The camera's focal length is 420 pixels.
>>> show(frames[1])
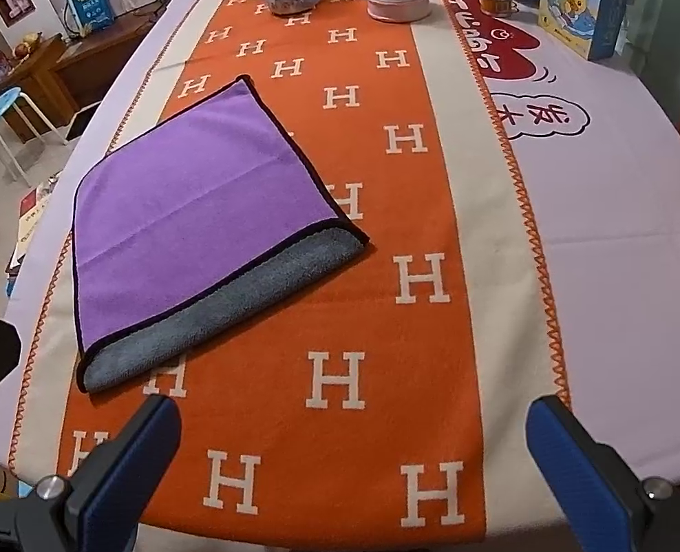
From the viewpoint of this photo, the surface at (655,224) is 33.9cm away.
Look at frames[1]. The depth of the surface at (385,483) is 27.1cm.
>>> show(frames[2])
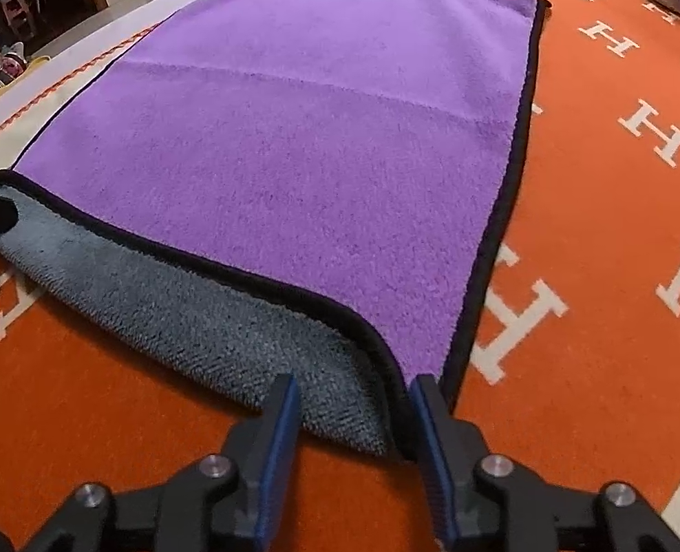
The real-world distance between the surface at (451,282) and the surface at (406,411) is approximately 5.5cm.
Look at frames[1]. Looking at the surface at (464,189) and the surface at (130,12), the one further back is the surface at (130,12).
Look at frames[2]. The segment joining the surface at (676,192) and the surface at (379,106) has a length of 17.0cm.
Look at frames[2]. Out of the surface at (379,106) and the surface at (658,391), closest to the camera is the surface at (658,391).
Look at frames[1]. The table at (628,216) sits 34.9cm from the camera.
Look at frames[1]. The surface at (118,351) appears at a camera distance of 34.3cm.
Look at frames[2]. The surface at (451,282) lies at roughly 15.1cm from the camera.
